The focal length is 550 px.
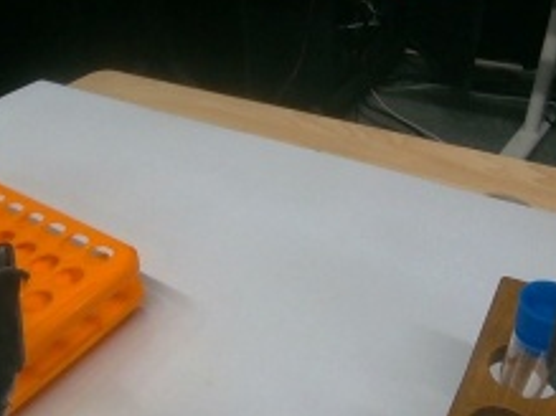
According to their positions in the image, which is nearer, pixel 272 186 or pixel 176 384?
pixel 176 384

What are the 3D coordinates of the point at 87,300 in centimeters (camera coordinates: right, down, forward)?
(-10.2, 5.0, 28.5)

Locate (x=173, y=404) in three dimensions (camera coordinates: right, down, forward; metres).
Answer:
(-0.055, 0.104, 0.281)

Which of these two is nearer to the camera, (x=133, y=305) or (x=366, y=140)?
(x=133, y=305)

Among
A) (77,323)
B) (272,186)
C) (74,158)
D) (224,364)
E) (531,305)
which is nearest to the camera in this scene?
(531,305)

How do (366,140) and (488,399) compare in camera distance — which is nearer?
(488,399)

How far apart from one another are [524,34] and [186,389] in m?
2.008

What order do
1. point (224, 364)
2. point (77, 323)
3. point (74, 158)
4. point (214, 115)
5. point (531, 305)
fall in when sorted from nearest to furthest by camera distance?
point (531, 305) < point (77, 323) < point (224, 364) < point (74, 158) < point (214, 115)

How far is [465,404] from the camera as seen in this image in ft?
0.590

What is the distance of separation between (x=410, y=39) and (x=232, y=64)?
0.804m

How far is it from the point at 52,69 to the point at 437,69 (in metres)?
1.205

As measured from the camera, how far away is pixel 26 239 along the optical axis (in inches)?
12.79

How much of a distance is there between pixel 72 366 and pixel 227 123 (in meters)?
0.344

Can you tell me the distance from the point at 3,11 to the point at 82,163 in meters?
0.966

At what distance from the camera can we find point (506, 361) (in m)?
0.183

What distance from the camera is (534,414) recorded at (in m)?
0.175

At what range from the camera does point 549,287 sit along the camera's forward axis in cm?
16.7

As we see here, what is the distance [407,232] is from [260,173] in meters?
0.136

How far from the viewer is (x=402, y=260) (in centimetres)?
36.9

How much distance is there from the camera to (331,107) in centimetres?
180.2

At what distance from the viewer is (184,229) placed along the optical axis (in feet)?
1.333

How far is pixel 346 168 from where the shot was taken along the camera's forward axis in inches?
18.30

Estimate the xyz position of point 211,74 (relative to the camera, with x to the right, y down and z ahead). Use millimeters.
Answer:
(-210, -413, 1727)
